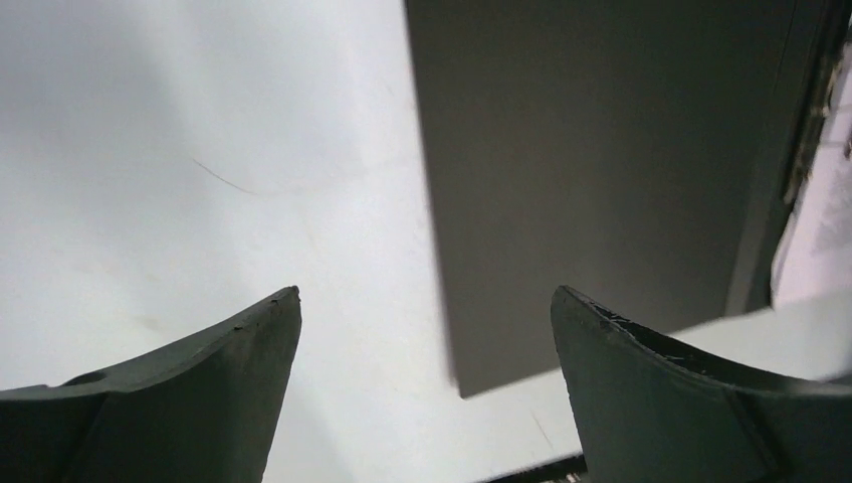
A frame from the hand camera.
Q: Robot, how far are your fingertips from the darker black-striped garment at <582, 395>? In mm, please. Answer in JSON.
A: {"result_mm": null}
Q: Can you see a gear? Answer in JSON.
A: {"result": false}
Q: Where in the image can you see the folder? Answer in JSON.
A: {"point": [593, 161]}
